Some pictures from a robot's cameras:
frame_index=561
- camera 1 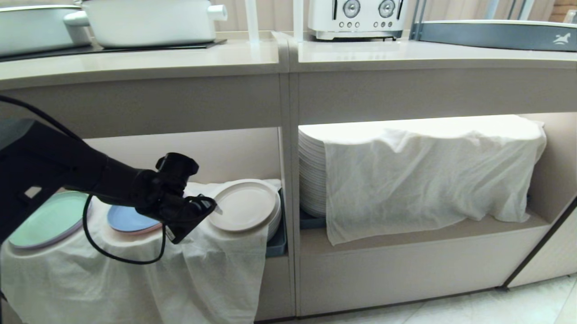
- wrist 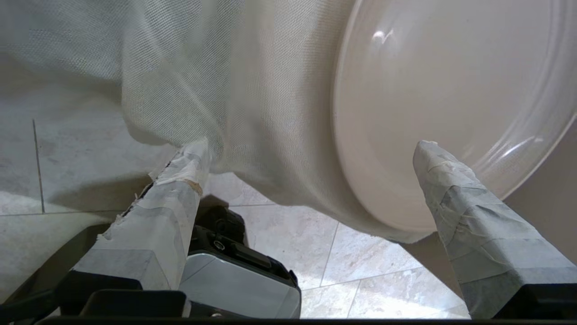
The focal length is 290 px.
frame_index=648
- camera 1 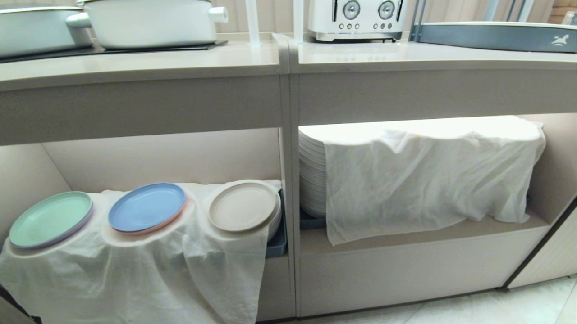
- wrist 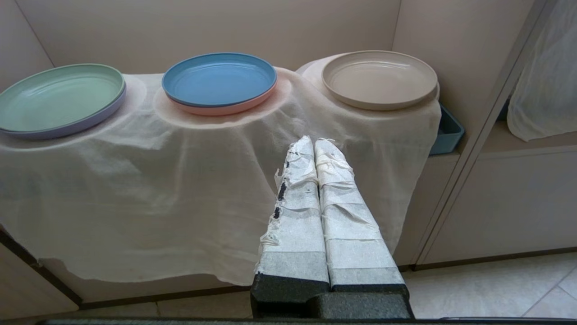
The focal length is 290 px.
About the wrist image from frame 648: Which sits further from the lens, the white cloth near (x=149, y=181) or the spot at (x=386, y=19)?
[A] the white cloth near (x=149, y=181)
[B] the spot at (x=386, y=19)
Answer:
B
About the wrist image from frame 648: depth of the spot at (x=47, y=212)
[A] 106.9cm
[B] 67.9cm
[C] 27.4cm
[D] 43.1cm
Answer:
D
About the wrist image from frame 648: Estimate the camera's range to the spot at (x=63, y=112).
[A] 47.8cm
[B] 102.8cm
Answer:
A
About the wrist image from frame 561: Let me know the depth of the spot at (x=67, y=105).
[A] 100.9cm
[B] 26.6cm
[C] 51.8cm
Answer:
C
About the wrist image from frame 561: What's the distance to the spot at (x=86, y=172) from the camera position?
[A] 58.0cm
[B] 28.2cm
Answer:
A
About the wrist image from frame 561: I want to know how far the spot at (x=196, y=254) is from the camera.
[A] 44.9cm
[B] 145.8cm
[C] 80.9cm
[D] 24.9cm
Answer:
A
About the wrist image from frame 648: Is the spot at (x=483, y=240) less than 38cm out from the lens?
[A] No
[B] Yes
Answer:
A
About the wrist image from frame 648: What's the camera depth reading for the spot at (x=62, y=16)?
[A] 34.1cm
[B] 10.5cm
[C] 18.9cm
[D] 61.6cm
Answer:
D
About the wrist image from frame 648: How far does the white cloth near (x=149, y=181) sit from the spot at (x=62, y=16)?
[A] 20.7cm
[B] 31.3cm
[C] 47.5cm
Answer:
C
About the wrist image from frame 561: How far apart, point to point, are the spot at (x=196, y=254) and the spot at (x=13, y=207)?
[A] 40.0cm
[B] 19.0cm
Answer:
A
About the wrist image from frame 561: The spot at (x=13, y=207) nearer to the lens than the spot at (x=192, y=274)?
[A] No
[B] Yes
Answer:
A
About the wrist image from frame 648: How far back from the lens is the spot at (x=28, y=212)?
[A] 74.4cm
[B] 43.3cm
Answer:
B
